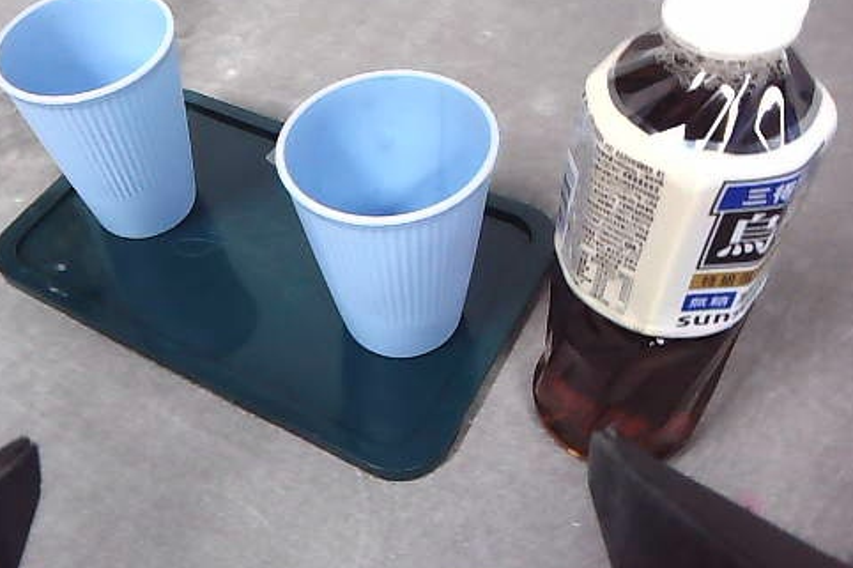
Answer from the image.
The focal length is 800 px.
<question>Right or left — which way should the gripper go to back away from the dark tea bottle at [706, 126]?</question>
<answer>left</answer>
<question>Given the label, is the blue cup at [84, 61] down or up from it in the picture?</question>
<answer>up</answer>
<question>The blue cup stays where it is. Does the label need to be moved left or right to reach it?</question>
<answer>left</answer>
